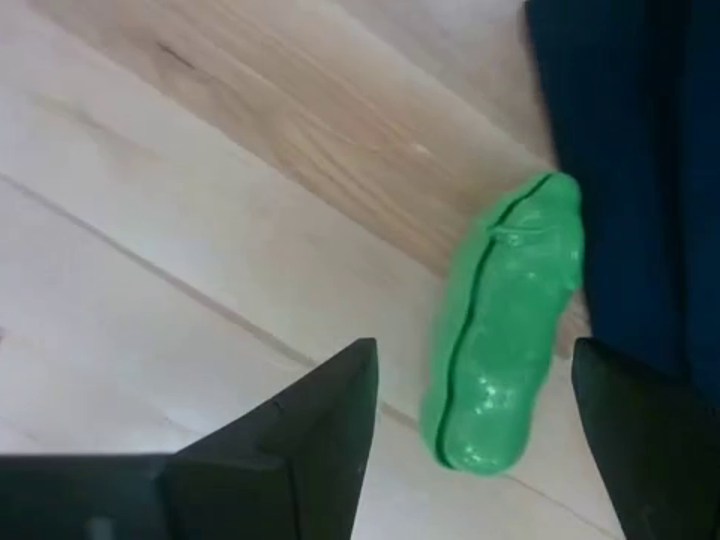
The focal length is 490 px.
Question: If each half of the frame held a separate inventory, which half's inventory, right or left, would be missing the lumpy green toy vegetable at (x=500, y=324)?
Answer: left

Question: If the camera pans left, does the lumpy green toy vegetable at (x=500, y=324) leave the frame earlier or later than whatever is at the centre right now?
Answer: earlier

